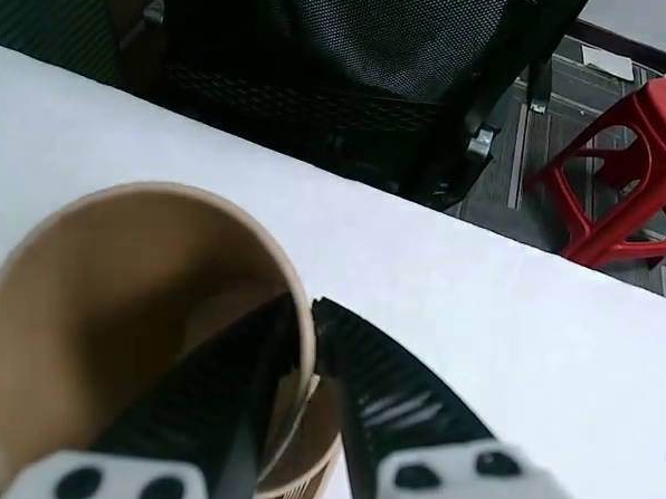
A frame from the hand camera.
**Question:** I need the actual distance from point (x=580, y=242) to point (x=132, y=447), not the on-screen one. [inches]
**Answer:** 56.5 inches.

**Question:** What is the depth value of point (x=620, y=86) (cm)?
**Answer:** 182.3 centimeters.

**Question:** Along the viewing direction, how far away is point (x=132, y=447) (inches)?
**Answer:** 3.3 inches.

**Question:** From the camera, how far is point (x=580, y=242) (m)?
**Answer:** 1.346 meters.

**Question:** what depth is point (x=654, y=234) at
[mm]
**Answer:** 1511 millimeters.

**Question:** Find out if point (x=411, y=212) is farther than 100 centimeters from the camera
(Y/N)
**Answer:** N.

